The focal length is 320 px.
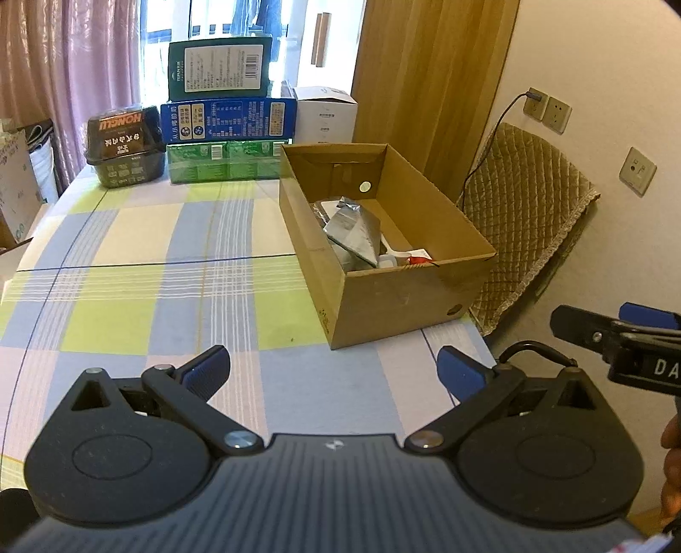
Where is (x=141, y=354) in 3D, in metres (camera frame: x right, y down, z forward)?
(-0.243, 0.104, 0.338)

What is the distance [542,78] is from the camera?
648 mm

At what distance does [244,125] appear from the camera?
22.77 inches

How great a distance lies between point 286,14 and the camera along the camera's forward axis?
143.3cm

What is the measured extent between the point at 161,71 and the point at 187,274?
1570 millimetres

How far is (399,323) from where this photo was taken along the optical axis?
0.396 metres

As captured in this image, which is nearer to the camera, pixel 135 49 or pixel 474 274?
pixel 474 274

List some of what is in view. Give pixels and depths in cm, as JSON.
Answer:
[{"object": "dark lidded food tub", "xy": [124, 147], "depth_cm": 52.4}, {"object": "white box", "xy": [326, 113], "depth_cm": 61.4}]

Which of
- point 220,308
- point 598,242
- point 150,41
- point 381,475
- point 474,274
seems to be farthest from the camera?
point 150,41

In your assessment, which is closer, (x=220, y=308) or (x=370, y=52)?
(x=220, y=308)

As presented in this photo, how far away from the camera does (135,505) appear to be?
0.115 feet

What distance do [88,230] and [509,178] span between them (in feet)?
3.482

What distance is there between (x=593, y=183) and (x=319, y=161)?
0.682 m

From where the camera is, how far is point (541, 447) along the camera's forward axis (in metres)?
0.049

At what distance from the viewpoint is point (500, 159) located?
82.8 centimetres

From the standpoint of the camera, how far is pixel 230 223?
21.67 inches

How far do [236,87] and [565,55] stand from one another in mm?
856

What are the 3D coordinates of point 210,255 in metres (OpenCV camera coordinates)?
(-0.202, -0.028, 0.487)
